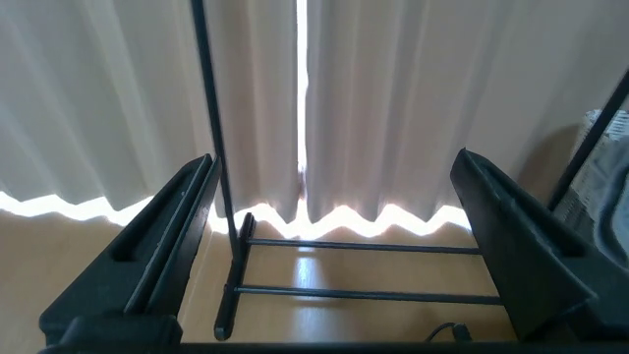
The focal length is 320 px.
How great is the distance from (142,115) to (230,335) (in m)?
0.583

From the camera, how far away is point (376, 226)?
3.217 feet

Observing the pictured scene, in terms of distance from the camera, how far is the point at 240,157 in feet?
2.909

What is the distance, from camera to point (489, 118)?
0.778m

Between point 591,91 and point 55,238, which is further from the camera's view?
point 55,238

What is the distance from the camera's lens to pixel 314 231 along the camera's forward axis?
3.187ft

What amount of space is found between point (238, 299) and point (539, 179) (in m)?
0.885

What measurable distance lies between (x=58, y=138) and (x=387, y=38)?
89.6 centimetres

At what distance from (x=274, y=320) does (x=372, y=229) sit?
397 millimetres

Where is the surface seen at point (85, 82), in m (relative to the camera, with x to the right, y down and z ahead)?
(-0.551, -0.226, 0.771)

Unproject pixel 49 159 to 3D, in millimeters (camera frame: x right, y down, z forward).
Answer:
(-755, -43, 913)

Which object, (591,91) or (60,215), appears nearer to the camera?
(591,91)

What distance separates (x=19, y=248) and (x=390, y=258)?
1.074m

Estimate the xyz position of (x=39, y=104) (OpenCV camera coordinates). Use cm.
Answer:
(-68.8, -17.7, 80.2)

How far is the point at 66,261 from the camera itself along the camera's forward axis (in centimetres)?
88.2

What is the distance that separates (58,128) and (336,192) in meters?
0.776

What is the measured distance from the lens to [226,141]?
2.756ft

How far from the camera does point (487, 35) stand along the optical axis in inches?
25.71

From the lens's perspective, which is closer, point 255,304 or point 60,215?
point 255,304

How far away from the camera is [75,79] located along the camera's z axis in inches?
29.99

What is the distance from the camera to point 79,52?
2.393ft
